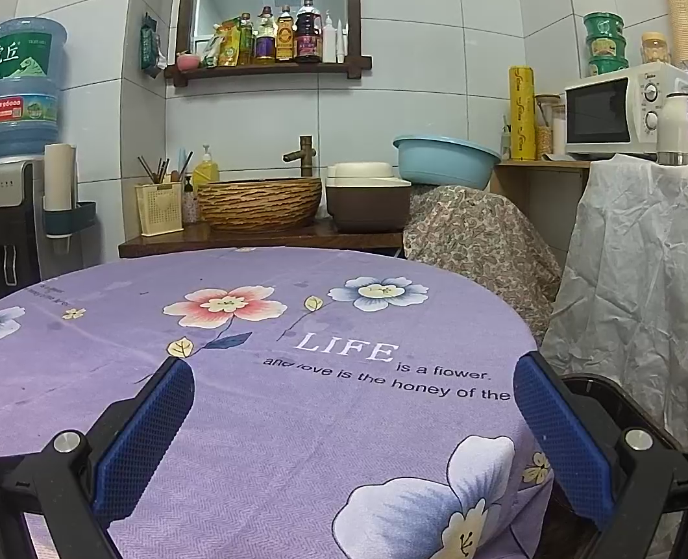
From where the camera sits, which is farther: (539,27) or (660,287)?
(539,27)

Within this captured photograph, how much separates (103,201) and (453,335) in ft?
3.417

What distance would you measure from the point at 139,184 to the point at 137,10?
56.6 cm

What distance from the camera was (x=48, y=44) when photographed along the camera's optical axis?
2.306 feet

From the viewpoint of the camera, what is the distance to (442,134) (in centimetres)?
144.1

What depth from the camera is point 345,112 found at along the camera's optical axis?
4.544 feet

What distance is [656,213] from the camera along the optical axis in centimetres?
65.3

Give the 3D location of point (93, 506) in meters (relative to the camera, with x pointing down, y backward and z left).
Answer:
(0.046, -0.058, 0.049)

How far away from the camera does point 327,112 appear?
54.26 inches

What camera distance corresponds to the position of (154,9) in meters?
1.027

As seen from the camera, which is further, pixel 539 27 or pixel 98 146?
pixel 539 27

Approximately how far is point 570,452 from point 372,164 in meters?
0.975

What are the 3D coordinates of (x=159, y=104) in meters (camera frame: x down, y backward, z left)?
(-0.620, -1.235, 0.674)

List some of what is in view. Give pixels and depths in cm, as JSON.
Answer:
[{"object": "purple tablecloth", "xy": [249, 367], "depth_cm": 35.4}]

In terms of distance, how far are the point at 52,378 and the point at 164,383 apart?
12.20 inches

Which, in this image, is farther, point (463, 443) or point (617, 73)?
point (617, 73)

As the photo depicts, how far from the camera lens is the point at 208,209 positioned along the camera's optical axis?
1.066m

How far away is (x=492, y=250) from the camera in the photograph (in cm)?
106.0
